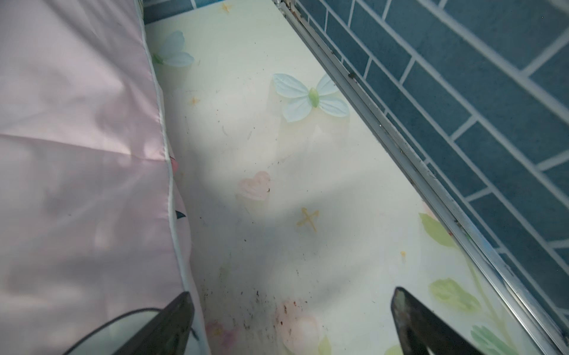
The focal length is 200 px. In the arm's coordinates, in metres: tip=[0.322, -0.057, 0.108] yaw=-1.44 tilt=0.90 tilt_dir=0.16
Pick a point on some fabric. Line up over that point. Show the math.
Fabric: at (89, 263)
Spot straight below the gripper: (290, 289)
Gap right in the picture ≈ -0.106 m
Gap up in the picture ≈ 0.013 m
Picture right, in the arm's axes = (cos(yaw), sin(yaw)) = (cos(-1.44), sin(-1.44)) = (0.130, -0.991)
Picture up, in the arm's axes = (-sin(yaw), cos(yaw)) = (0.991, 0.130)
Move = gap right × picture right + gap up × picture up = -0.106 × (0.130, -0.991) + 0.013 × (0.991, 0.130) = (-0.001, 0.107) m
New position = tip + move = (0.322, -0.057) + (-0.001, 0.107) = (0.321, 0.050) m
Distance to move = √((-0.001)² + 0.107²) = 0.107 m
Lined up already (within 0.02 m)? 0.107 ≥ 0.02, so no
